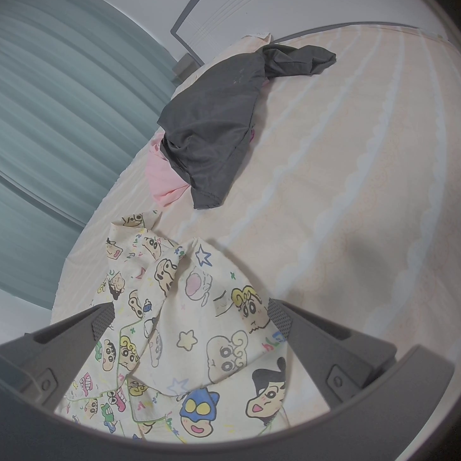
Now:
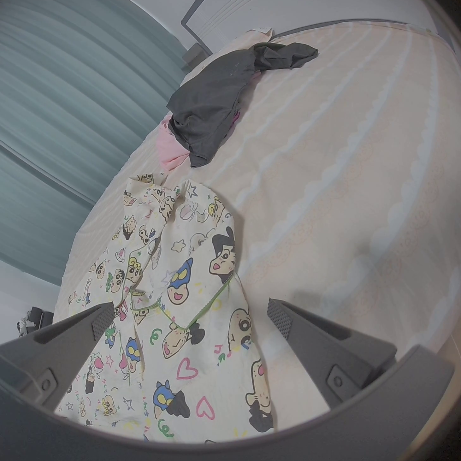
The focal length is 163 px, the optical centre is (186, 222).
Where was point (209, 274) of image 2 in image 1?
[242, 414]
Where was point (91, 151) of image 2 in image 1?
[78, 170]
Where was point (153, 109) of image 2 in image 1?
[144, 125]
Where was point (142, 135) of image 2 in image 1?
[132, 153]
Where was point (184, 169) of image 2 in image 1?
[185, 210]
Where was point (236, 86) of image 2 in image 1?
[248, 96]
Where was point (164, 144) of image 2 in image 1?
[156, 171]
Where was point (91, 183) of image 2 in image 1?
[80, 205]
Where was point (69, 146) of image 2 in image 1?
[56, 166]
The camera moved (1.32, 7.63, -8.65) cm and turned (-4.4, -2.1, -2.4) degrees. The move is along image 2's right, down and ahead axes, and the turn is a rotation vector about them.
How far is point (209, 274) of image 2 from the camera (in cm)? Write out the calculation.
In image 1: (242, 414)
Lens distortion: too large to triangulate
Estimated depth ≈ 16.3 cm
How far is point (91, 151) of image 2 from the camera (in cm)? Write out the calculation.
In image 1: (78, 170)
Lens distortion: too large to triangulate
Estimated depth ≈ 130.2 cm
